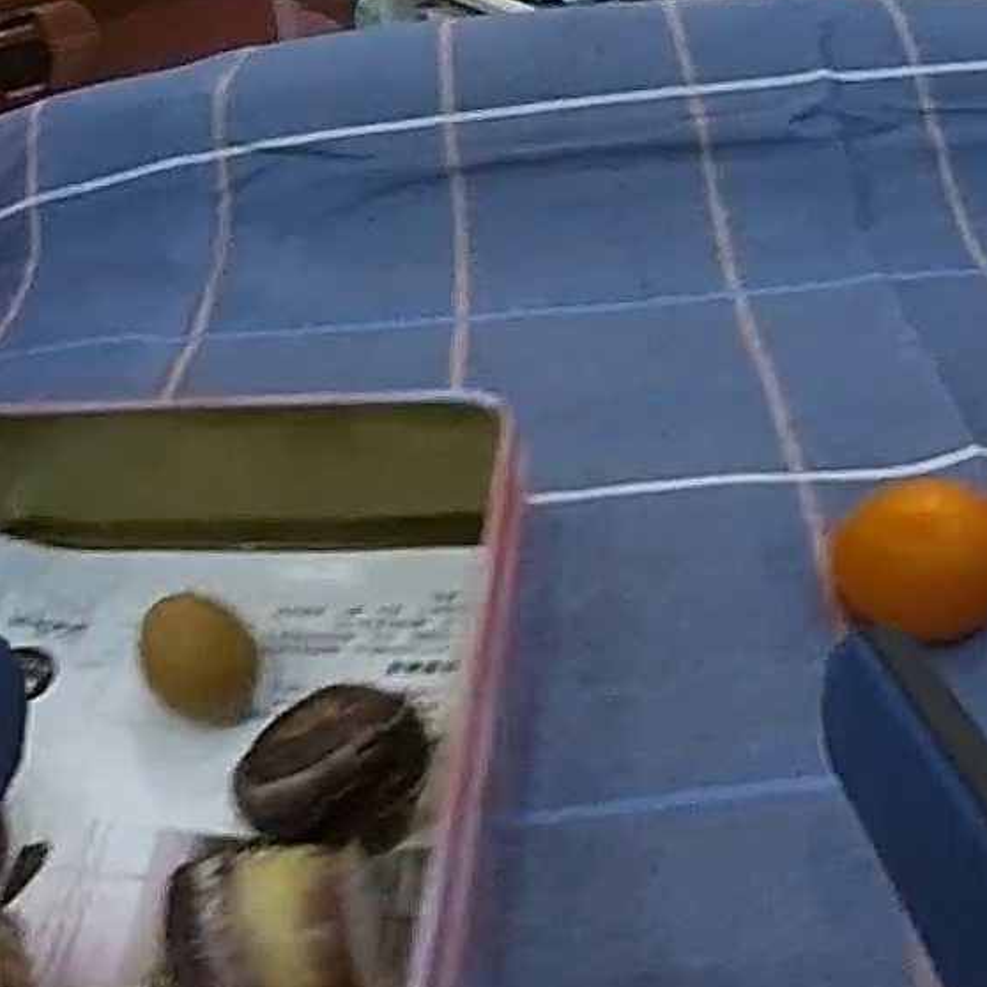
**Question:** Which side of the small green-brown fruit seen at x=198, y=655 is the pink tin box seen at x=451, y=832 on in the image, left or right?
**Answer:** right

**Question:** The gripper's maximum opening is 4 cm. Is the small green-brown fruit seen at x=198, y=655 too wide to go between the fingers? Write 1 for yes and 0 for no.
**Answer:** 0

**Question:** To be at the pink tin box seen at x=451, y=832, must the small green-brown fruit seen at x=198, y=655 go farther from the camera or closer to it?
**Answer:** closer

